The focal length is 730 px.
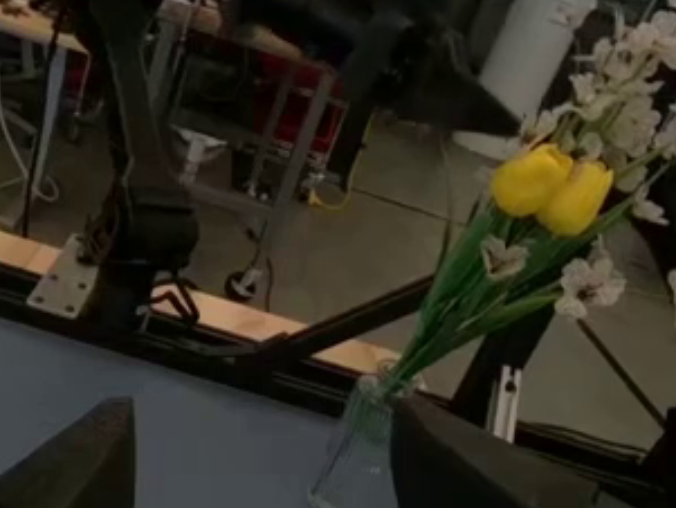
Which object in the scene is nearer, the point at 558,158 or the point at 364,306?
the point at 558,158

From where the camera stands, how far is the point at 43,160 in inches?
117.24

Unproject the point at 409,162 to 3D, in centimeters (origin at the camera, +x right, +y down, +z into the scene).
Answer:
(47.6, -63.5, 540.7)

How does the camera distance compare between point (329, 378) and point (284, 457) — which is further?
point (329, 378)

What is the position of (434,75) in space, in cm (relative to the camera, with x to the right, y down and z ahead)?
(5.7, -11.0, 48.1)

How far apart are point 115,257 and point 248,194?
2.86 m

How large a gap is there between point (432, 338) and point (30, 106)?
319.3 centimetres

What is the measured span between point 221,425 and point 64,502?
0.58 meters

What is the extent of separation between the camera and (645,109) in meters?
0.45

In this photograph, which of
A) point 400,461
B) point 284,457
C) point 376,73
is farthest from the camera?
point 284,457

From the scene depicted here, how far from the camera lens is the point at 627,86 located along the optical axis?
1.450 ft

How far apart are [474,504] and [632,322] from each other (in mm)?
4417

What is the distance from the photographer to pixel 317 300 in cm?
305.8

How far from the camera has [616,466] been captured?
817 millimetres

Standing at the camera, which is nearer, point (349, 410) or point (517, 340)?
point (349, 410)

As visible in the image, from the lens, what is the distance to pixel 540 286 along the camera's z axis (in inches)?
19.40

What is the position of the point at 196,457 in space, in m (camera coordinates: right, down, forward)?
(-0.116, 0.166, 0.576)

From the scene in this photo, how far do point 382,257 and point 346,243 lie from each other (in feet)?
0.65

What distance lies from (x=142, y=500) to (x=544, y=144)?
0.36m

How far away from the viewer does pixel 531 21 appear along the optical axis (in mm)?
5129

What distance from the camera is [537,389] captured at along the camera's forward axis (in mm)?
3035

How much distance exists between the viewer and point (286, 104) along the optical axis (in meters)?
3.45

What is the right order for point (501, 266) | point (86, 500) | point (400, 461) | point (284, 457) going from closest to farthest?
point (86, 500) < point (400, 461) < point (501, 266) < point (284, 457)
